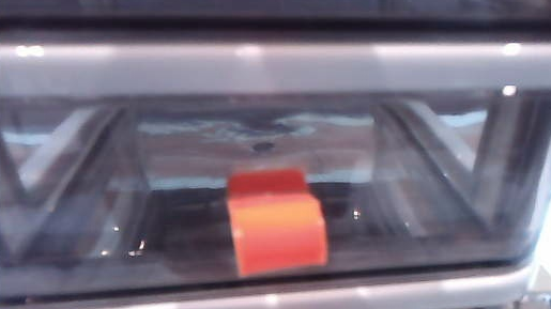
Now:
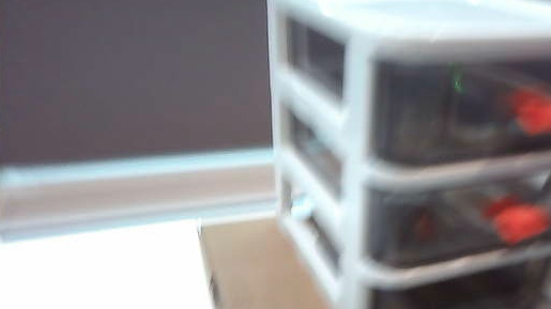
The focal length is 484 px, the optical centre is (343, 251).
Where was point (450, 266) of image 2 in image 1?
[205, 306]
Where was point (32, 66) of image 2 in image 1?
out of view
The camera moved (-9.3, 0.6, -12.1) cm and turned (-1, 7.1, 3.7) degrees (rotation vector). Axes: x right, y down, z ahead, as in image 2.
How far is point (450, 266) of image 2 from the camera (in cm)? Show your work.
In image 1: (205, 306)
Lens distortion: small
Without the rotation = (205, 306) rotated by (1, -7.1, -3.7) degrees = (142, 311)
Shift in x = 142 - 450 = -308 px
Pixels from centre = 142 - 343 = -201 px
Depth = (focal length * move right - pixels from centre * move ahead) / shift = (484 * (-9.3) - (-201) * (-12.1)) / (-308) = (-4501.2 - 2432.1) / (-308) = -6933.3 / (-308) = 22.5 cm
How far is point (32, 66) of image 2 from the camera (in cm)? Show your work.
In image 1: out of view, so can't triangulate
Depth ~ 52.2 cm
